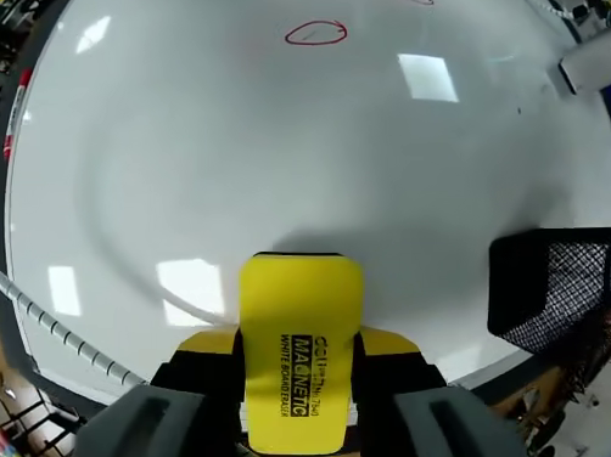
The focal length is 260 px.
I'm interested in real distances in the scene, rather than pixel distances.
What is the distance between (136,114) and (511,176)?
276mm

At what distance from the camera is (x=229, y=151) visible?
13.9cm

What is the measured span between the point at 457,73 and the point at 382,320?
185 millimetres

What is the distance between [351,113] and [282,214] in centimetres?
7.3

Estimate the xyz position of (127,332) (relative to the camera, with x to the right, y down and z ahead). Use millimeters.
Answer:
(-122, 74, 136)

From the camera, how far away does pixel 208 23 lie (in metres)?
0.139

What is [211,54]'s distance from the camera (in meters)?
0.139

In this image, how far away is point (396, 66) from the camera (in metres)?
0.143

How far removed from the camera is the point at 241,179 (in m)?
0.139

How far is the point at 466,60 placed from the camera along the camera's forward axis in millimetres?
145

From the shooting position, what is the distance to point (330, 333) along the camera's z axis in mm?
93

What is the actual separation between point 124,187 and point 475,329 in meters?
0.258

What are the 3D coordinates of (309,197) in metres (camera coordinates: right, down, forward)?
(0.002, -0.017, 0.140)

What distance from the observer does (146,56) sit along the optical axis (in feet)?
0.451

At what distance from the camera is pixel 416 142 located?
0.142 metres

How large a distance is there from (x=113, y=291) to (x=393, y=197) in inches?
7.52

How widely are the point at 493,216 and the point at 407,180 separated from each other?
7.4 cm

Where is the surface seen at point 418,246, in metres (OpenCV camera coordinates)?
(0.066, 0.011, 0.141)
